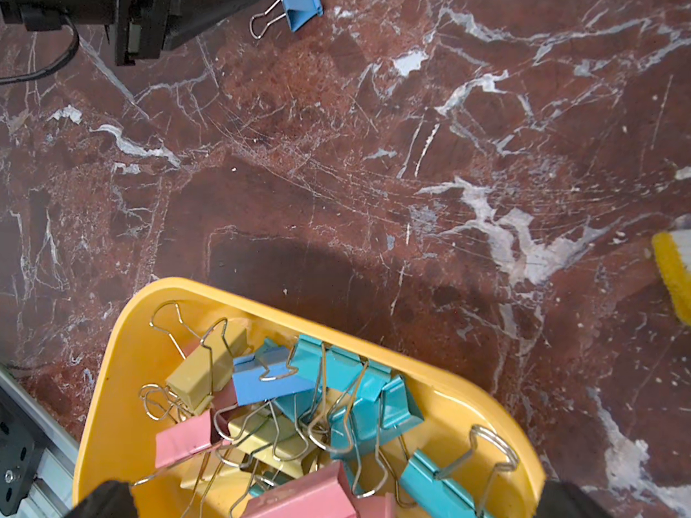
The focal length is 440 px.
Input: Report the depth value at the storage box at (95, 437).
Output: 26.1 centimeters
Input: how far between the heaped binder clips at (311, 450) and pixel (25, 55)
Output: 50.2 centimeters
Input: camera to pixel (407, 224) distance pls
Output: 26.2 centimeters
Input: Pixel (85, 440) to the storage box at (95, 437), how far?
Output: 0.6 centimeters
